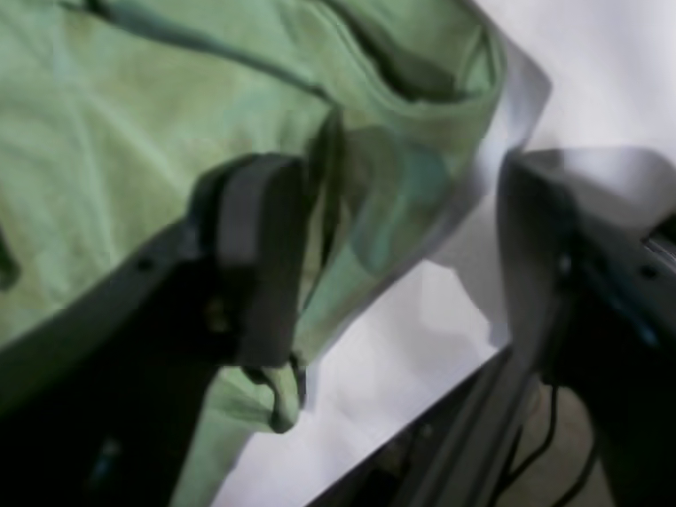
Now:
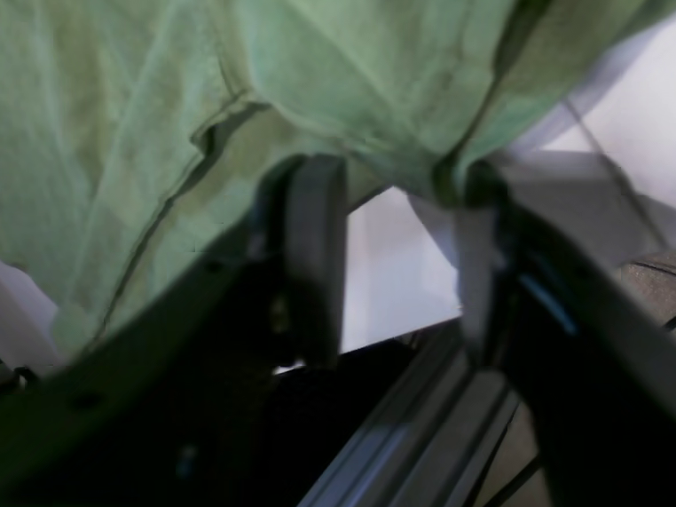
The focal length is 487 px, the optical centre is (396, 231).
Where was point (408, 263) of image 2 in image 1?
[299, 463]
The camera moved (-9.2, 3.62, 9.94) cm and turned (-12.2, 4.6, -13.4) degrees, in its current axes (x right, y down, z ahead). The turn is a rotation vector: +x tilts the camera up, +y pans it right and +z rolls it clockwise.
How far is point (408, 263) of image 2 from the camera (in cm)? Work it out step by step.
Match in image 1: (299, 463)
Lens distortion: small
Without the rotation = (299, 463) rotated by (12.2, -4.6, 13.4) degrees = (228, 319)
Disparity in x = 228 - 408 = -180 px
Pixels from centre = 228 - 396 = -168 px
Depth = (focal length × move right - pixels from centre × move ahead) / disparity = (487 × (-9.2) - (-168) × 9.94) / (-180) = (-4480.4 - (-1669.92)) / (-180) = -2810.48 / (-180) = 15.6 cm
